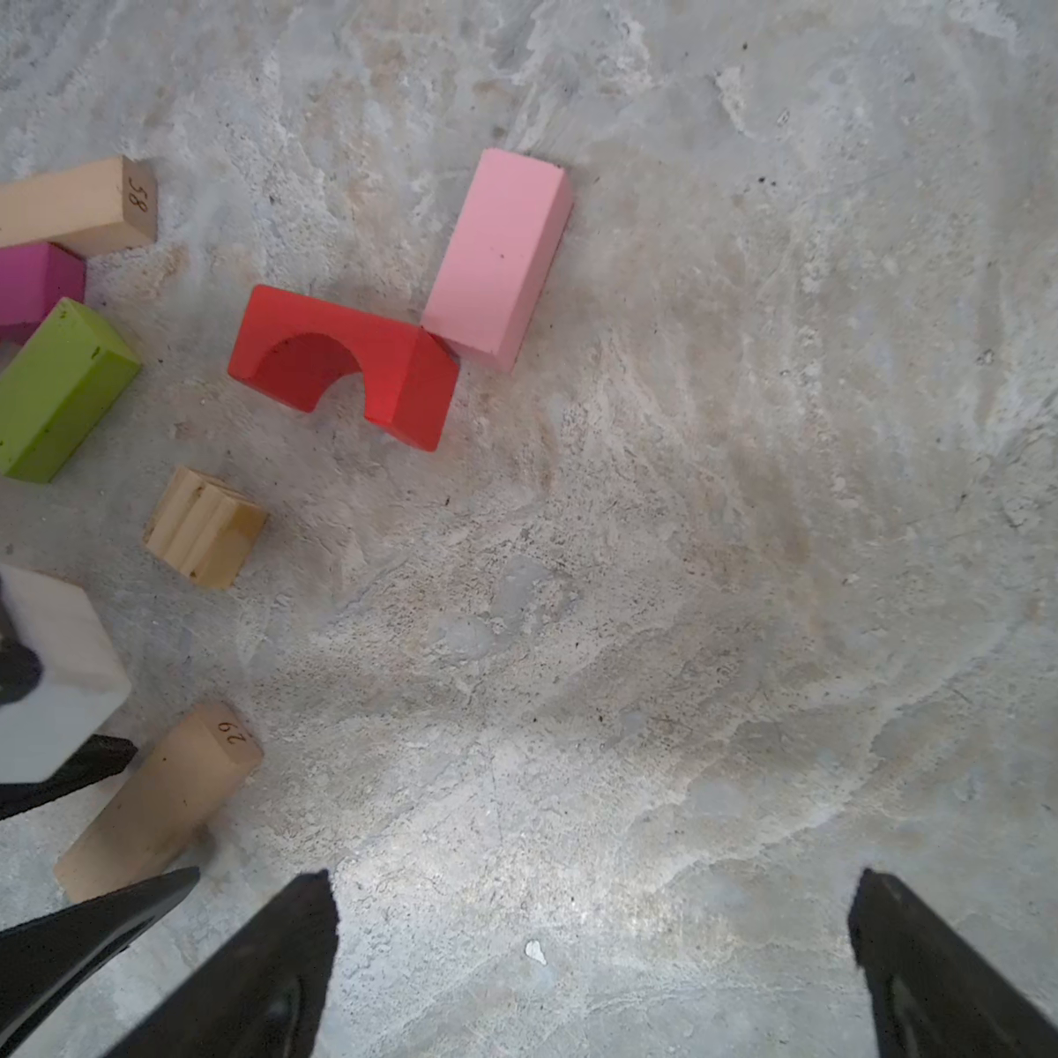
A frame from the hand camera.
if the fingers only open to 5 cm, is the pink brick at <511, 222> narrow enough for them? Yes or no? Answer: Yes
To place the red arch at the magenta cube at <35, 273>, which direction across the image would it travel, left or right? Answer: Left
Compared with the magenta cube at <35, 273>, which side is the pink brick at <511, 222> on in the image, left or right? Answer: Right
